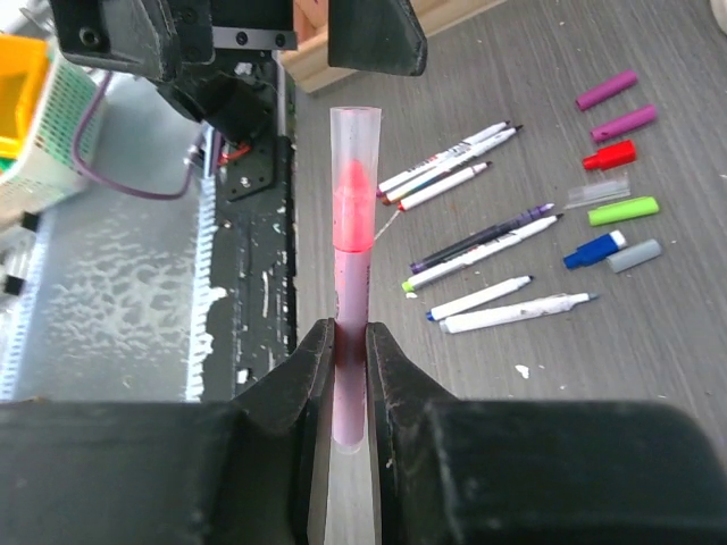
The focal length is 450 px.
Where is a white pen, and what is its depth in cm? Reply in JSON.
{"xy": [557, 303], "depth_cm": 30.8}
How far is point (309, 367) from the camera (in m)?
0.10
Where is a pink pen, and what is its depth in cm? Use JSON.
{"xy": [354, 125], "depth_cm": 11.5}
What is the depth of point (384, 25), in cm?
18.2
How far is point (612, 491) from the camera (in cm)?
3.0
